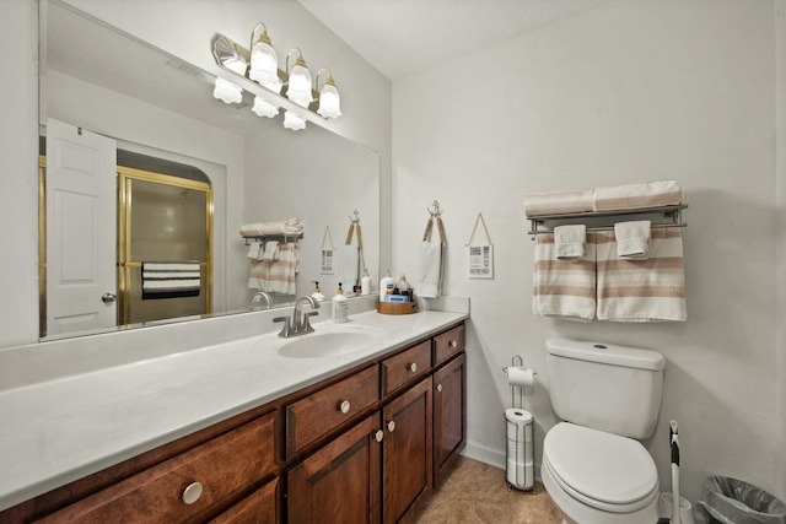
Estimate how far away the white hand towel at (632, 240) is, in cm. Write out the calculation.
Edges: (632, 221), (632, 259)
Physical span ≈ 16.3 cm
Apparent span = 259 - 221 = 38 px
Focal length ≈ 320 px
Depth = focal length * physical span / apparent span = 320 * 16.3 / 38 = 137.3 cm
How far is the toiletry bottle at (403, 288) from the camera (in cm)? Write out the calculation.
Edges: (403, 274), (413, 301)
Physical span ≈ 18.8 cm
Apparent span = sqrt((413 - 403)^2 + (301 - 274)^2) = 29 px
Depth = focal length * physical span / apparent span = 320 * 18.8 / 29 = 207.4 cm
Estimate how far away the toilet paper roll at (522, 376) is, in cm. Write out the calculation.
Edges: (507, 376), (534, 376)
Physical span ≈ 14.2 cm
Apparent span = 534 - 507 = 27 px
Depth = focal length * physical span / apparent span = 320 * 14.2 / 27 = 168.3 cm
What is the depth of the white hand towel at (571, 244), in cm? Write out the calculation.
Edges: (569, 224), (569, 260)
Physical span ≈ 16.4 cm
Apparent span = 260 - 224 = 36 px
Depth = focal length * physical span / apparent span = 320 * 16.4 / 36 = 145.8 cm
